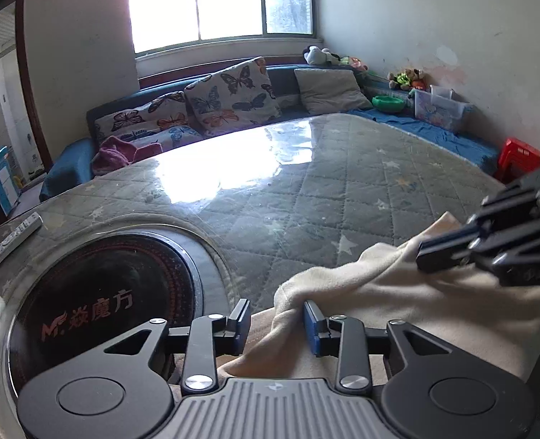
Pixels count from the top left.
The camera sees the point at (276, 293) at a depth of 0.6 ft.
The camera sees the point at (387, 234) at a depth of 0.8 ft.
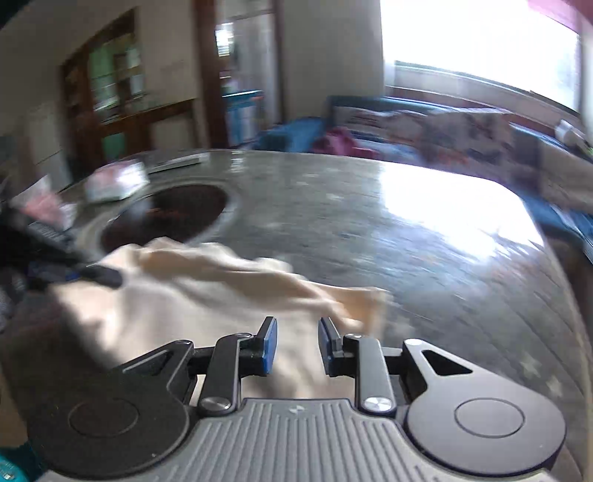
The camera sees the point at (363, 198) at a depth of 1.3 ft.
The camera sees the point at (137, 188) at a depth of 1.7 ft.
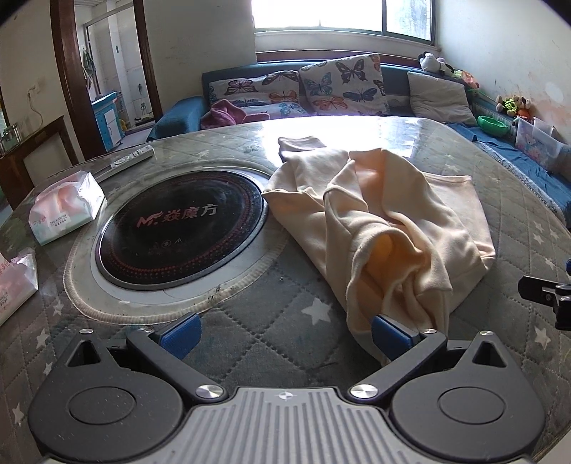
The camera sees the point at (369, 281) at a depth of 0.6 ft.
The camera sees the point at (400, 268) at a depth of 0.6 ft.
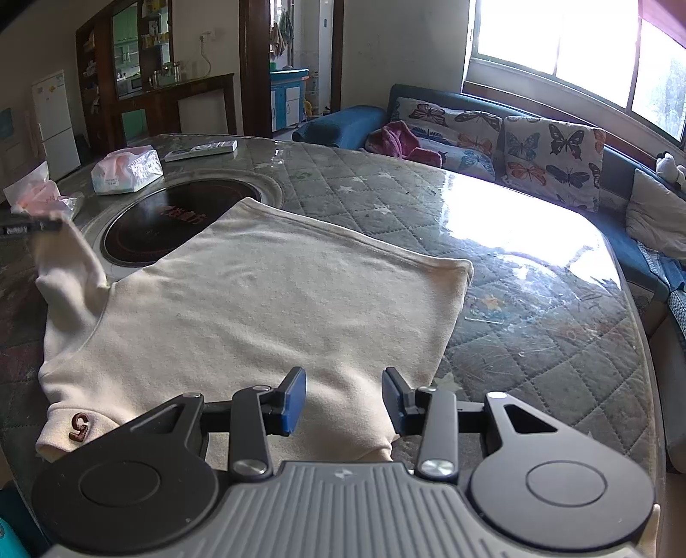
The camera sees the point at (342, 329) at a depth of 0.8 ft.
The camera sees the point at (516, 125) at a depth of 4.4 ft.
